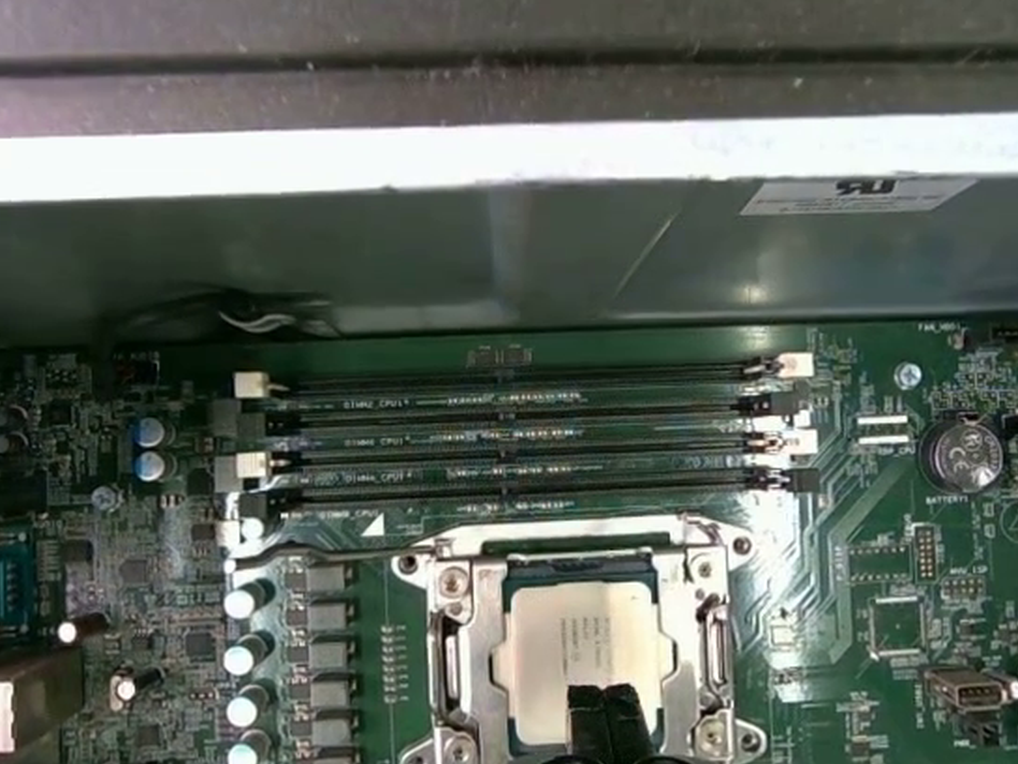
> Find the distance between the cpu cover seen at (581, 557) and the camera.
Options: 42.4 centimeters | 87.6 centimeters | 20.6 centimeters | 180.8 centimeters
20.6 centimeters
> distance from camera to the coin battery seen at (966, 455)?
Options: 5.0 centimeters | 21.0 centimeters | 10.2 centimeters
21.0 centimeters
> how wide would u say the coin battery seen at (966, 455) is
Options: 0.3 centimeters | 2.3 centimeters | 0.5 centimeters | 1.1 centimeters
2.3 centimeters
